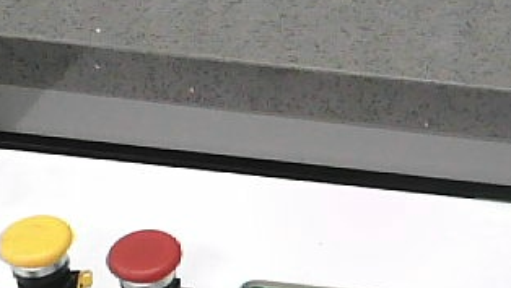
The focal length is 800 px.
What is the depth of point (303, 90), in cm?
55.0
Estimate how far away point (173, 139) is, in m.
0.60
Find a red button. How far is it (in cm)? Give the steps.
Position in the image: (142, 256)
Edge pixels: (108, 256), (181, 256)
Apparent size = 181 - 108 = 73 px
Actual size ≈ 3.7 cm
Distance from the camera = focal length * actual size / apparent size = 800 * 3.7 / 73 = 40.5 cm
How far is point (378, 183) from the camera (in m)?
0.60
